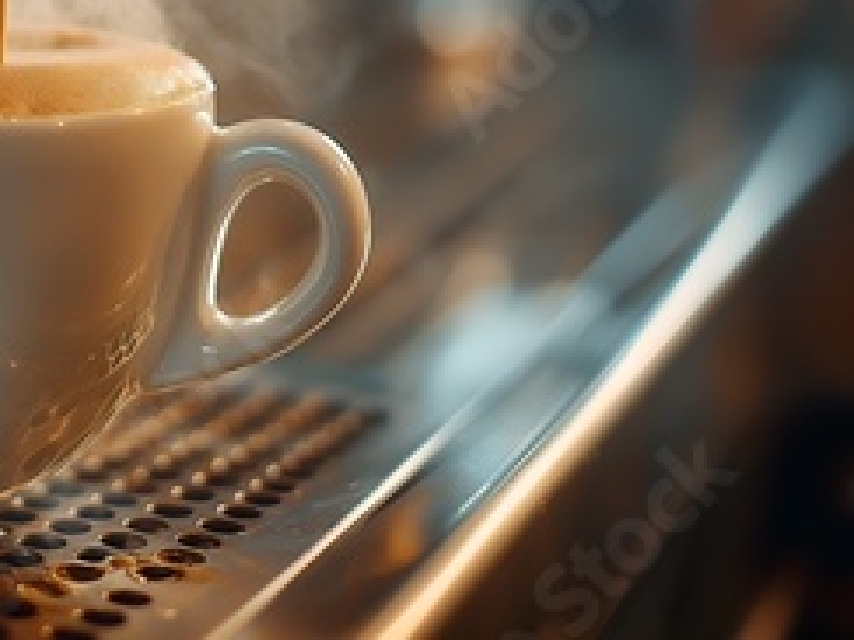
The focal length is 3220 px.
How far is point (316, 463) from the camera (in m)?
0.477
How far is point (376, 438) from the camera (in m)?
0.488
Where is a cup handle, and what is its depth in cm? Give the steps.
Position in the image: (208, 236)
Edges: (194, 379), (320, 134)
Size in the image = √((320 - 194)² + (379 - 134)²) = 276 px
True size ≈ 3.8 cm
Depth = focal length · true size / size in the image = 3220 · 3.8 / 276 = 44.3 cm
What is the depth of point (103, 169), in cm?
42.6
